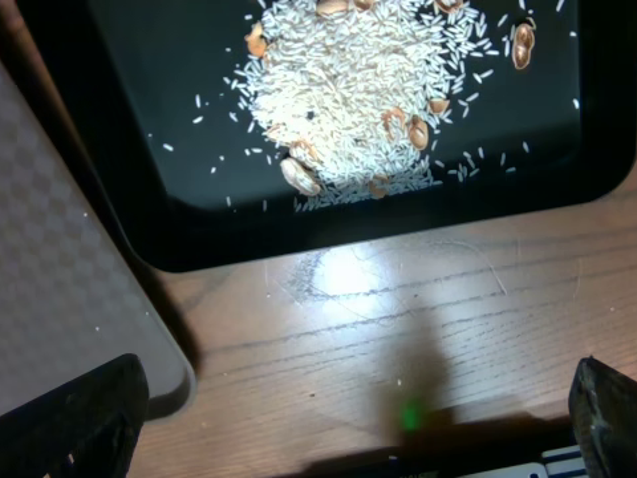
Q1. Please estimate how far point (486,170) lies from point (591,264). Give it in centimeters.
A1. Approx. 9.8 cm

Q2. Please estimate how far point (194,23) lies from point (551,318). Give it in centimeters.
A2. Approx. 28.7 cm

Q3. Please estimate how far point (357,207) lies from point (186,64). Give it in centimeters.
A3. Approx. 12.6 cm

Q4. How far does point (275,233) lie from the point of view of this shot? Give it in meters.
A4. Approx. 0.272 m

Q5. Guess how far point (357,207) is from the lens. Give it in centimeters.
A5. Approx. 26.2 cm

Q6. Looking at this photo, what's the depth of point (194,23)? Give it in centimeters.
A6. Approx. 23.4 cm

